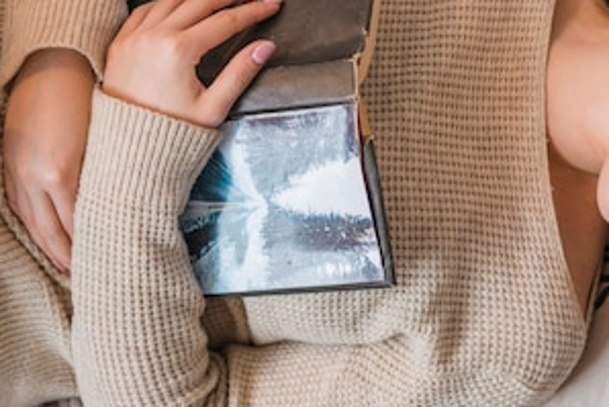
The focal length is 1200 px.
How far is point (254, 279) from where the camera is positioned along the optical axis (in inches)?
42.3

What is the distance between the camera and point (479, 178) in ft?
3.76

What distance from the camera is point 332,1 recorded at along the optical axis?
1.01 metres

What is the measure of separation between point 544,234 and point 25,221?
0.49m

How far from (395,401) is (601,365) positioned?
24 cm

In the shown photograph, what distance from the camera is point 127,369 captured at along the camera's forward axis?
1.11m

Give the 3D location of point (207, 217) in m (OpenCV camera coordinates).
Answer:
(-0.09, 0.01, 1.08)

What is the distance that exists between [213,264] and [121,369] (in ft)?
0.41

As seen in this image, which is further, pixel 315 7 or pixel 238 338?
pixel 238 338

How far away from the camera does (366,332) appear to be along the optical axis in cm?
116

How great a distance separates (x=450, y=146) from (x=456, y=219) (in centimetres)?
7

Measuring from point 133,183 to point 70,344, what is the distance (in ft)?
0.73

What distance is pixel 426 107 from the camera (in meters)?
1.14

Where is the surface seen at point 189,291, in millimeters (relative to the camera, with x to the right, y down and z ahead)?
(-103, 78, 1097)

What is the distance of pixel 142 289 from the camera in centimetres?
107

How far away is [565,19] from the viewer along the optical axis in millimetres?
1190

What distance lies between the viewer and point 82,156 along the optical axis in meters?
1.13

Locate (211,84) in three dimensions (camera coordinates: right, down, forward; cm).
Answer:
(-8, -10, 102)

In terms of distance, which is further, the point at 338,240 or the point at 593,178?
the point at 593,178

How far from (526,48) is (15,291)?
0.54 m

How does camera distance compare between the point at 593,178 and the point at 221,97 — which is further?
the point at 593,178
